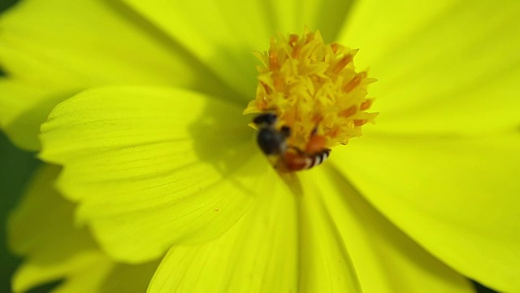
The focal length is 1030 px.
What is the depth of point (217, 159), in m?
0.088
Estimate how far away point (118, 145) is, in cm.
8.2
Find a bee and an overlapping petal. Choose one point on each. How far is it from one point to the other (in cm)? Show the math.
Bee: pixel (285, 150), depth ~ 8.2 cm
Overlapping petal: pixel (153, 165), depth ~ 8.4 cm
Offset in the image plane ~ 1.1 cm
Depth offset = 8.4 - 8.2 = 0.2 cm
Distance = sqrt(offset in the image plane**2 + depth offset**2) = sqrt(1.1**2 + 0.2**2) = 1.1 cm
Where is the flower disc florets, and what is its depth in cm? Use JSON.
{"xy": [312, 89], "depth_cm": 8.8}
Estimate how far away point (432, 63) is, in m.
0.096
